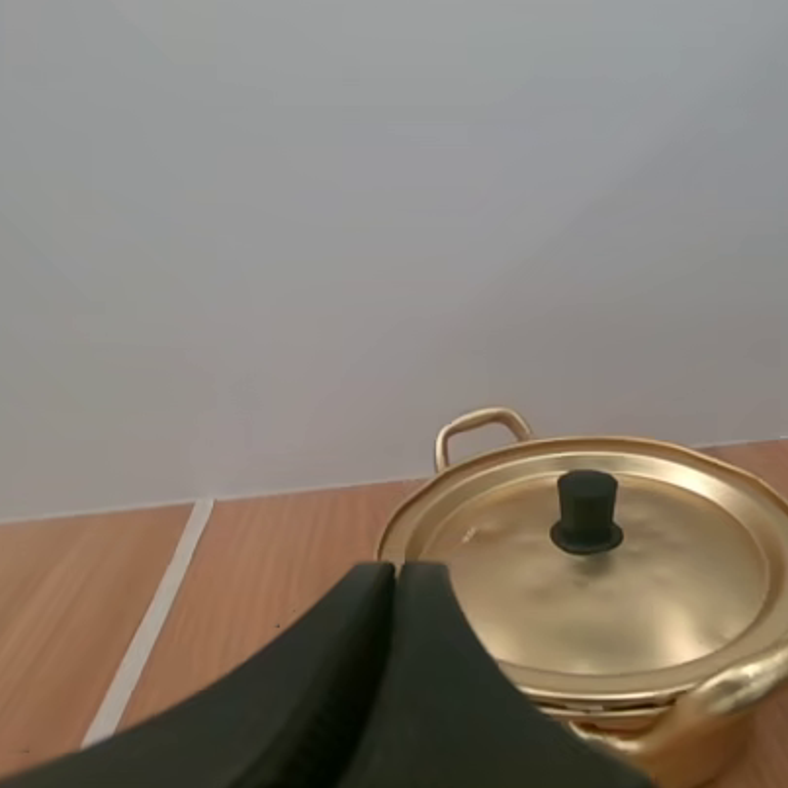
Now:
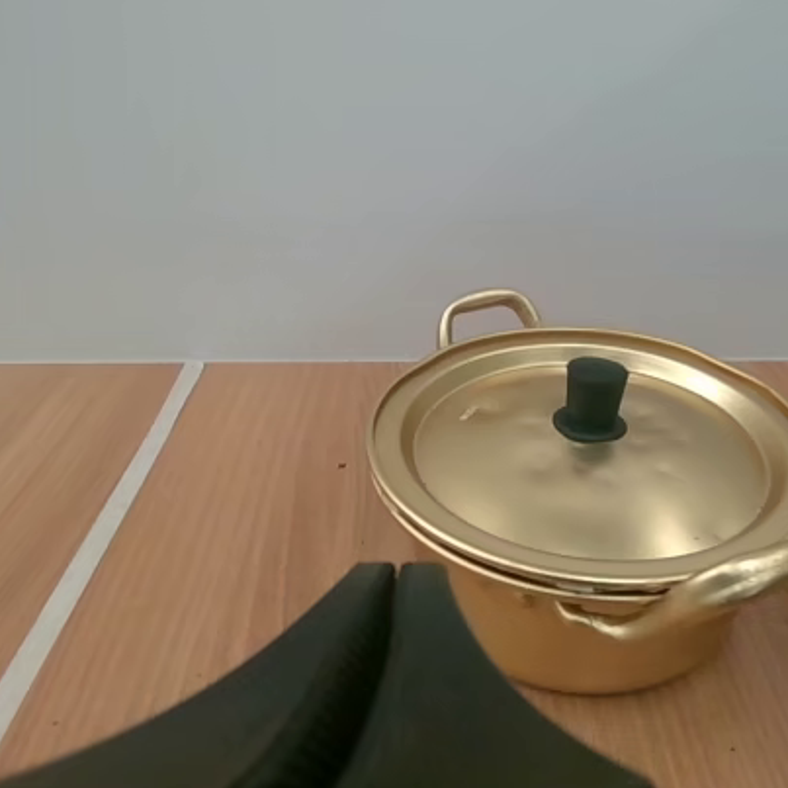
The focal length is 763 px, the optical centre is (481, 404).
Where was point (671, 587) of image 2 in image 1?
[678, 697]
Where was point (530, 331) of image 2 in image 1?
[522, 445]
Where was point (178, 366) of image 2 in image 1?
[189, 506]
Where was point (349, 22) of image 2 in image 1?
[326, 174]
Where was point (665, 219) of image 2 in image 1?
[644, 319]
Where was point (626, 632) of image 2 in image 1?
[641, 746]
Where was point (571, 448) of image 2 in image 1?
[571, 562]
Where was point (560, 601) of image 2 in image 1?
[573, 721]
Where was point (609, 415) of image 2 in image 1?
[603, 526]
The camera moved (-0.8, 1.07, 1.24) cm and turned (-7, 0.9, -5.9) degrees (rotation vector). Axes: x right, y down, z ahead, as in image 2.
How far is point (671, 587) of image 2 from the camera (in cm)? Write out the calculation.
Match in image 1: (678, 697)
Lens distortion: small
Corrected for the turn = (678, 697) rotated by (7, -0.9, 5.9) degrees = (633, 611)
Disparity in x = 633 - 671 = -38 px
Pixels from centre = 633 - 481 = 152 px
Depth = (focal length · move right - pixels from centre · move ahead) / disparity = (763 · (-0.8) - 152 · 1.24) / (-38) = (-610.4 - 188.48) / (-38) = -798.88 / (-38) = 21.0 cm
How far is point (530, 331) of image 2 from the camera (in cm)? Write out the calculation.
Match in image 1: (522, 445)
Lens distortion: small
Corrected for the turn = (522, 445) rotated by (7, -0.9, 5.9) degrees = (510, 355)
Disparity in y = 355 - 331 = 24 px
Pixels from centre = 355 - 404 = -49 px
Depth = (focal length · move down - pixels from centre · move ahead) / disparity = (763 · 1.07 - (-49) · 1.24) / 24 = (816.41 - (-60.76)) / 24 = 877.17 / 24 = 36.5 cm
